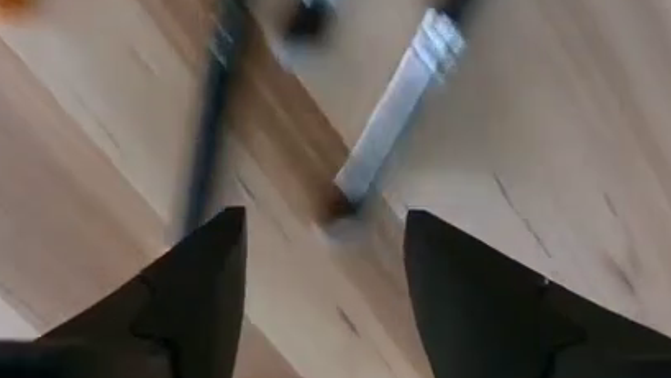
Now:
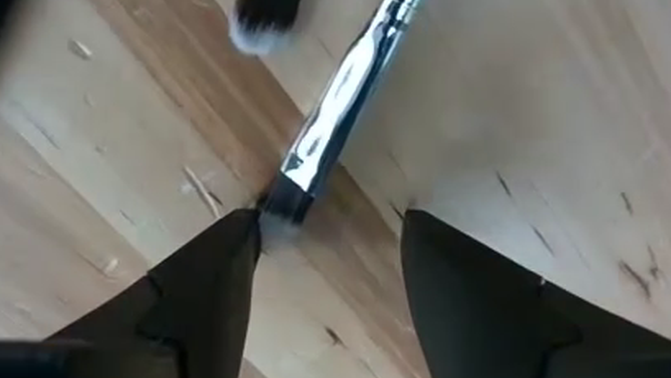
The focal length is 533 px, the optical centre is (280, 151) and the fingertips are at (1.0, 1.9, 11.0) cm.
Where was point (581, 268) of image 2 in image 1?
[571, 263]
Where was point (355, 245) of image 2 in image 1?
[374, 245]
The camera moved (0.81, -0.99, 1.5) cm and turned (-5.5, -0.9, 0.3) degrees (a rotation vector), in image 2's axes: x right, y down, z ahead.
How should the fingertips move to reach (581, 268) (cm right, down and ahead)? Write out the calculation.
Same point in image 1: (571, 263)
Lens distortion: small
Corrected for the turn = (571, 263) rotated by (5.5, 0.9, -0.3) degrees = (578, 210)
Parallax in y = 210 - 268 = -58 px
Pixels from centre = 210 - 151 = 59 px
Depth = (focal length · move down - pixels from centre · move ahead) / parallax = (533 · (-0.99) - 59 · 1.5) / (-58) = (-527.67 - 88.5) / (-58) = -616.17 / (-58) = 10.6 cm
Right of the camera = (x - centre x) · depth / focal length = (581 - 280) · 10.6 / 533 = 6.0 cm
Down from the camera = (y - centre y) · depth / focal length = (268 - 151) · 10.6 / 533 = 2.3 cm
Offset = (right, down, depth) - fingertips = (6.0, 2.3, 10.6) - (1.0, 1.9, 11.0) = (5.0, 0.4, -0.4) cm
Between the fingers? no
